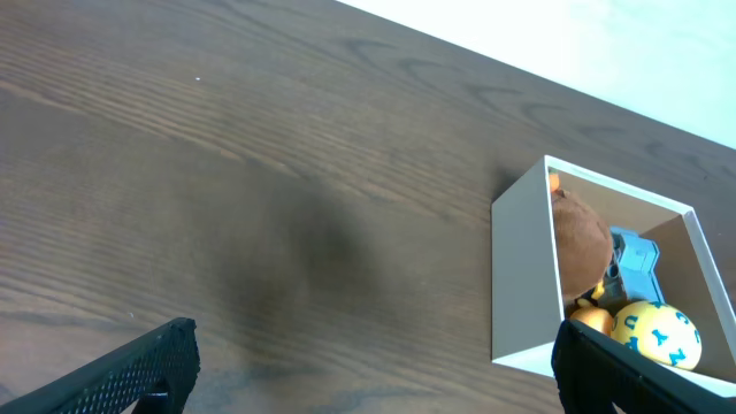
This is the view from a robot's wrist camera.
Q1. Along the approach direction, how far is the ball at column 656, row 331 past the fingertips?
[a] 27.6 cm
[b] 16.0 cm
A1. [b] 16.0 cm

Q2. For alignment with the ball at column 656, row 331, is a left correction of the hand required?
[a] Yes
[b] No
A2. [b] No

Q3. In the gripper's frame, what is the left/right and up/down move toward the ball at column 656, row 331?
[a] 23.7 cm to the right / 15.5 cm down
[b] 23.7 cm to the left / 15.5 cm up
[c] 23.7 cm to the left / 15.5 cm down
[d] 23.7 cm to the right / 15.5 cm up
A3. [a] 23.7 cm to the right / 15.5 cm down

